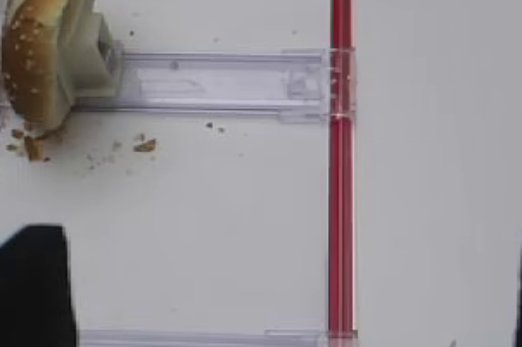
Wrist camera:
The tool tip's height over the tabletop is 8.7 inches.
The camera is 13.3 inches above the tabletop.
